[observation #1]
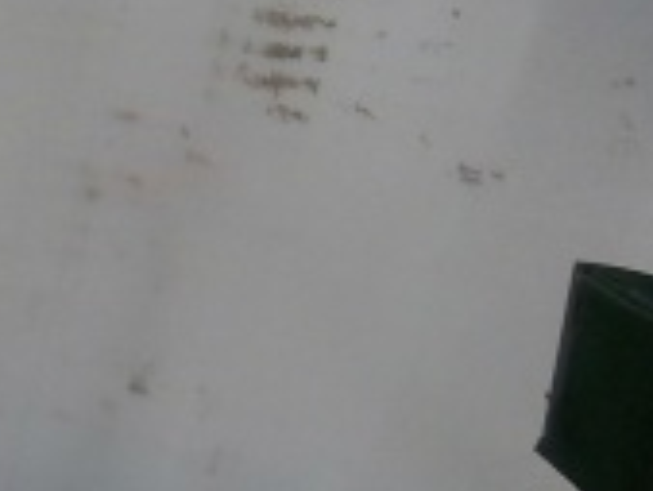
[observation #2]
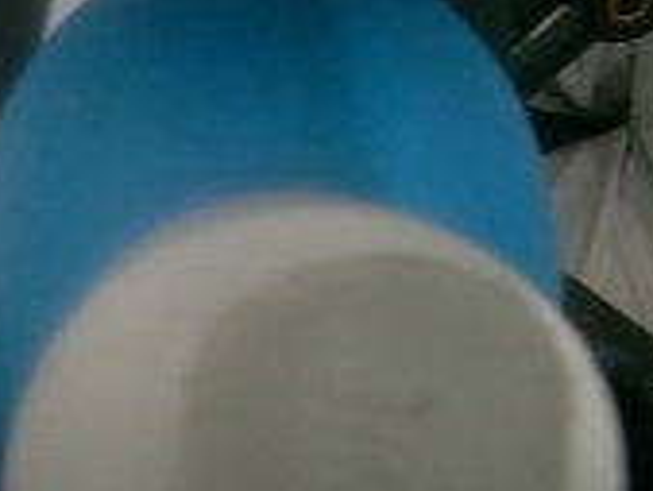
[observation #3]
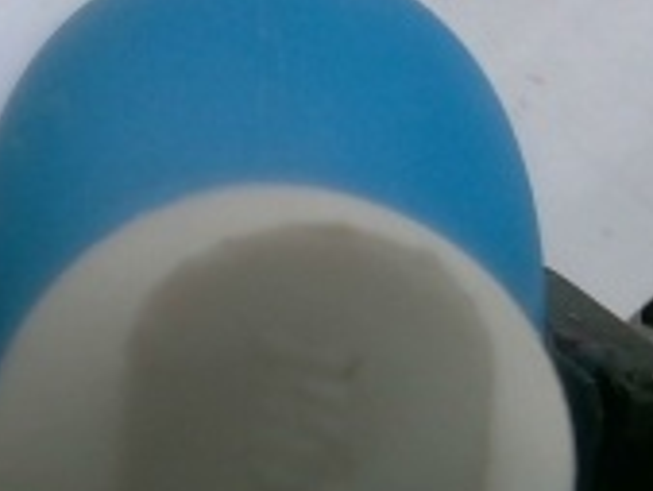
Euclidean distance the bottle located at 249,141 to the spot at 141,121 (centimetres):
1.0
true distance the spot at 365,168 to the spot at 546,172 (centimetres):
40.9
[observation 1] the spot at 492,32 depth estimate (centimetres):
31.6
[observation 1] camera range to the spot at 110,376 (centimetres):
31.5
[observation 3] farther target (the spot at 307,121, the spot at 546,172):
spot at 546,172
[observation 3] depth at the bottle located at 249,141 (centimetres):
7.0
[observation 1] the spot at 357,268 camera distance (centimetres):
31.9
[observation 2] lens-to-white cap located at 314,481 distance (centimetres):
7.1
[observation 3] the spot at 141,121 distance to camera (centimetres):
7.3
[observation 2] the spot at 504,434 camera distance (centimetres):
7.6
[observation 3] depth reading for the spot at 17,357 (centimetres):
6.0
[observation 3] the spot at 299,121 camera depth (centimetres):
7.3
